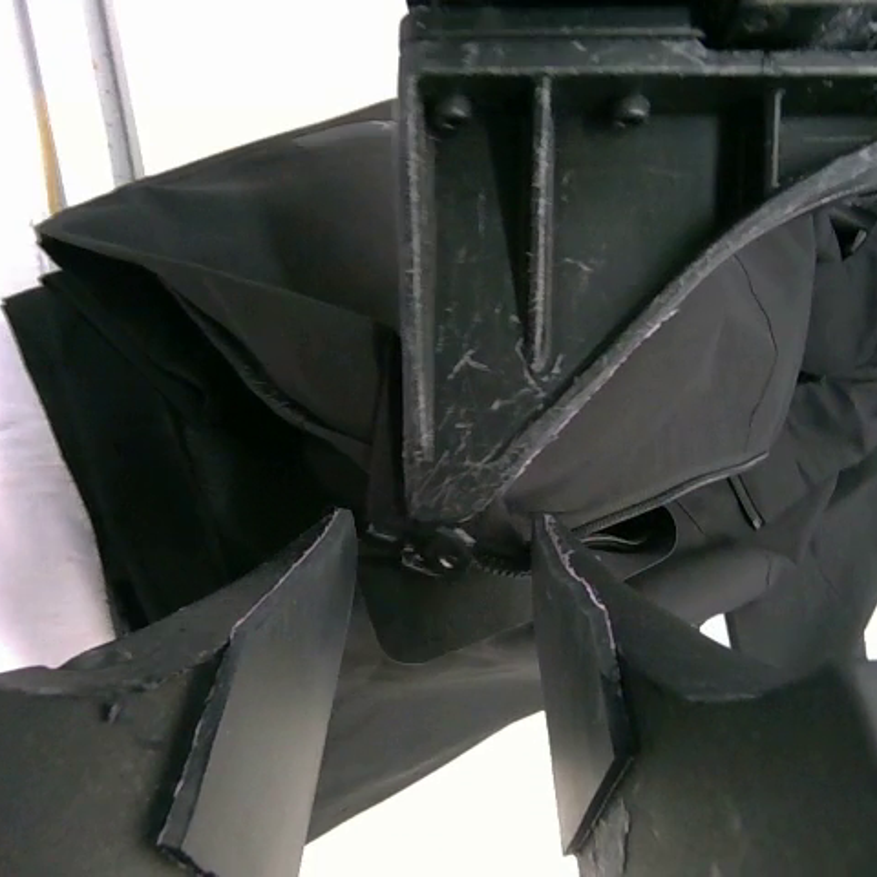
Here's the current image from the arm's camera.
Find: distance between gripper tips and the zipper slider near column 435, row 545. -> The straight-line distance between the gripper tips and the zipper slider near column 435, row 545 is 0.005 meters.
